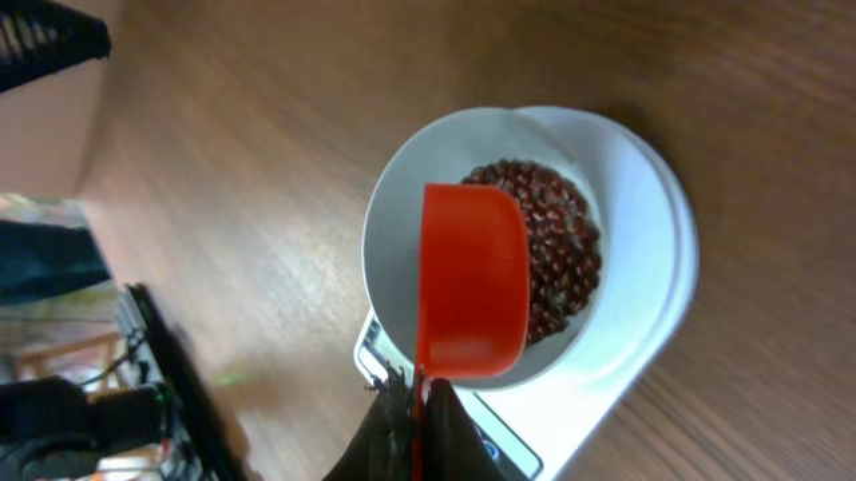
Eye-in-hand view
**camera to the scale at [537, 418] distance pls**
227 millimeters

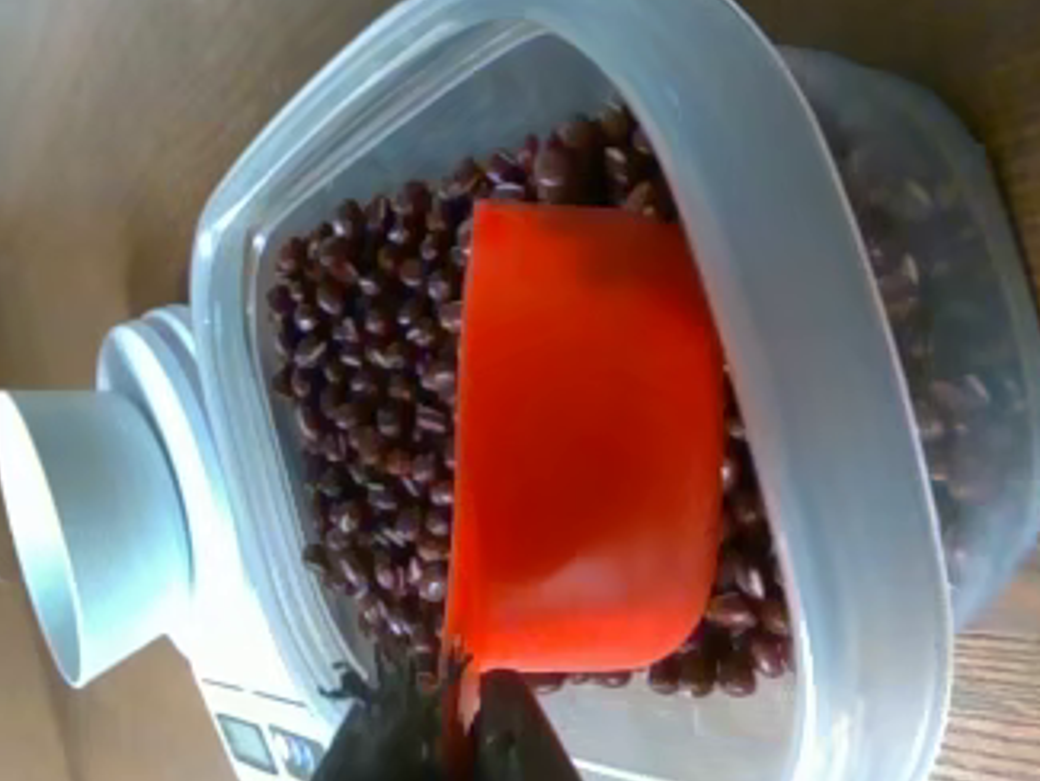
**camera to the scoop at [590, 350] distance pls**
110 millimeters

